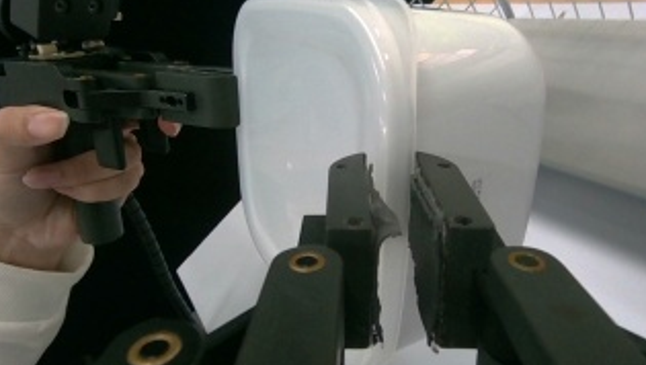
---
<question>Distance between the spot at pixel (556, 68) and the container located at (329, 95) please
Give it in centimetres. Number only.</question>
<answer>32.0</answer>
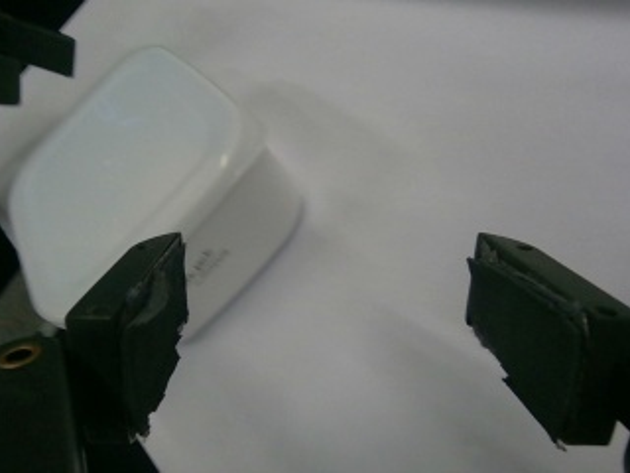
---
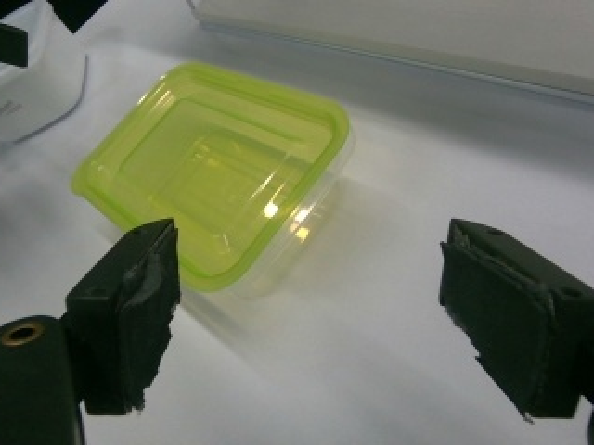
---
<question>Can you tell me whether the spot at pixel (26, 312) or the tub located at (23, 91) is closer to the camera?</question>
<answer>spot at pixel (26, 312)</answer>
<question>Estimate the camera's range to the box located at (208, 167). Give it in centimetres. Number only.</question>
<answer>27.1</answer>
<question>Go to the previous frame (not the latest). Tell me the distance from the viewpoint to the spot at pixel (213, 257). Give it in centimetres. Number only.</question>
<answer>17.4</answer>
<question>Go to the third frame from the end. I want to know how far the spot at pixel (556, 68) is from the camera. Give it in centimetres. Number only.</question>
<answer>38.0</answer>
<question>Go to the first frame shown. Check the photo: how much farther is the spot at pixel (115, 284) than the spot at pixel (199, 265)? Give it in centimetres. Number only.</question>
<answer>71.4</answer>
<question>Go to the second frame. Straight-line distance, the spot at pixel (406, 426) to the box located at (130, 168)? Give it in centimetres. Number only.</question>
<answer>14.5</answer>
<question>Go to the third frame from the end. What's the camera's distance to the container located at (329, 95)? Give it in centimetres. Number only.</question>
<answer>14.7</answer>
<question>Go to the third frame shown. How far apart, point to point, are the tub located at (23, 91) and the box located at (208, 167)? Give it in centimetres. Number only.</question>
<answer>21.5</answer>
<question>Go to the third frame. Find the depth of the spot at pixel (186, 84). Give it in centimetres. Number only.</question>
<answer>25.7</answer>
